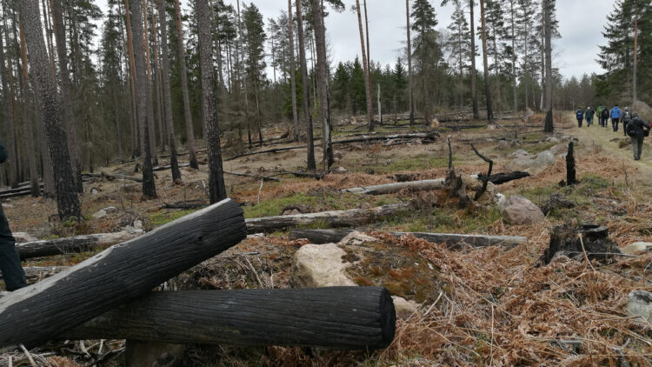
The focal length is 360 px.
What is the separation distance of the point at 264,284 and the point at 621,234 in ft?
16.6

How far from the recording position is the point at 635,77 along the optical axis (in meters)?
35.3

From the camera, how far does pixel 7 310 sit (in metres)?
2.55

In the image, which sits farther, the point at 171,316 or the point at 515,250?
the point at 515,250

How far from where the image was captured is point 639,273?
3.53 metres

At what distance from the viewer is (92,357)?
129 inches

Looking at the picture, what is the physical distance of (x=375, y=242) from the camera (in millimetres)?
4359

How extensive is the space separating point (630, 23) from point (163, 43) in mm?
43732

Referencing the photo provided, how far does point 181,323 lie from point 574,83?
79.4 meters

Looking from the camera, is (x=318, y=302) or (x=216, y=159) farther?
(x=216, y=159)

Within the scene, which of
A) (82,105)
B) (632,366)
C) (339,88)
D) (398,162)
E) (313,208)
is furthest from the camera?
(339,88)

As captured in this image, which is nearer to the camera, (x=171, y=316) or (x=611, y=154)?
(x=171, y=316)

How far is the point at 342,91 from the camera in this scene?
5053 centimetres

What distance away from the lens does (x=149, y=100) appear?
21328mm

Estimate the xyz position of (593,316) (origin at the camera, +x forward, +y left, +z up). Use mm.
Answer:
(2920, -2159, -1078)

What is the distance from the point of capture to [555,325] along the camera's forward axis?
286cm

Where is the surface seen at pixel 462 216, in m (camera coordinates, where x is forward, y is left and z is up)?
(7.44, -2.80, -0.69)

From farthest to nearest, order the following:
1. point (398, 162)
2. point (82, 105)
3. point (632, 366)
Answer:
point (82, 105), point (398, 162), point (632, 366)

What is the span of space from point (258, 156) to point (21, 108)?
23.4 m

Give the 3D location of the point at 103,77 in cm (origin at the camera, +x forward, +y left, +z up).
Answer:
(4325, 2658, 1264)

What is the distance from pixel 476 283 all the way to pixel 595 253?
51.1 inches

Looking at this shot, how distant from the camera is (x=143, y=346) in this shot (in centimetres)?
301

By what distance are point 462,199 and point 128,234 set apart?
6.99m
